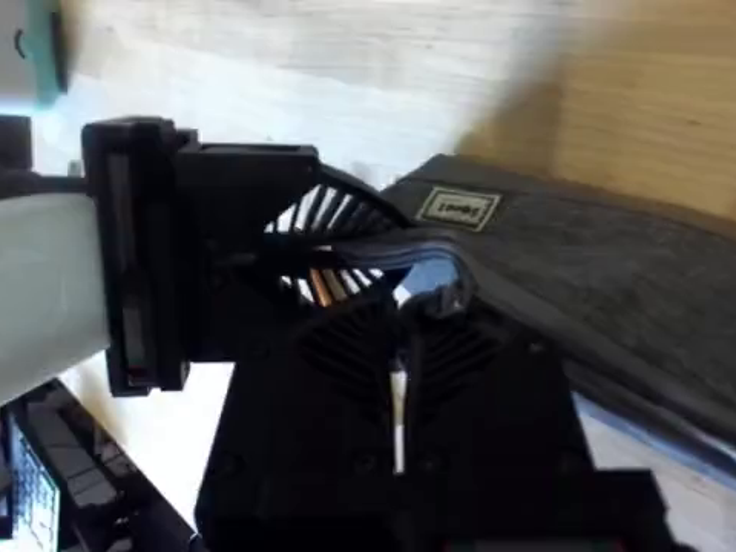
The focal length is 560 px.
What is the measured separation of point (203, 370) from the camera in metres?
0.513

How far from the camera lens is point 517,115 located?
0.894 feet

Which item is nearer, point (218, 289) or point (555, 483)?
point (555, 483)

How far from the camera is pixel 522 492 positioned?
0.328 feet

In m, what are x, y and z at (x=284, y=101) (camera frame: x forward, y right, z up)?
(0.391, -0.058, 0.121)

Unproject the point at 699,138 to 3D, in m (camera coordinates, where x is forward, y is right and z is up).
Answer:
(0.220, 0.134, 0.055)

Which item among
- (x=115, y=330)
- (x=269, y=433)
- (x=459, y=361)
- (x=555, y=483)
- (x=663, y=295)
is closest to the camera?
(x=555, y=483)

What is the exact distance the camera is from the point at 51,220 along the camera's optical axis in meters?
0.193

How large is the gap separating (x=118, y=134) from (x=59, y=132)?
0.550m

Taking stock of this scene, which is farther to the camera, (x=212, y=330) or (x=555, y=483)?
(x=212, y=330)

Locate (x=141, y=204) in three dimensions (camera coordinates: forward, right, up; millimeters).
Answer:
(208, -82, 26)

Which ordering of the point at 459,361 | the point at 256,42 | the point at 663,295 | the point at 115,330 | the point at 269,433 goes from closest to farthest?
the point at 269,433 → the point at 459,361 → the point at 663,295 → the point at 115,330 → the point at 256,42

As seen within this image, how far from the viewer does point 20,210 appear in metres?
0.184

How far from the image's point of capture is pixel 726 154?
8.43 inches

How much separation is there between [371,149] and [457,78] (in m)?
0.071

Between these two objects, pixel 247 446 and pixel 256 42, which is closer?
pixel 247 446

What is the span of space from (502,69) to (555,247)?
0.363ft

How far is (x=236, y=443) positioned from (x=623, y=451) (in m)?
0.205

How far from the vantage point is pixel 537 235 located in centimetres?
22.0

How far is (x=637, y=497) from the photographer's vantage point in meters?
0.098

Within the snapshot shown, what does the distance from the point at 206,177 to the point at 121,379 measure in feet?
0.291

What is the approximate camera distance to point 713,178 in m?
0.218

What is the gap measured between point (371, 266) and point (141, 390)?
4.16 inches
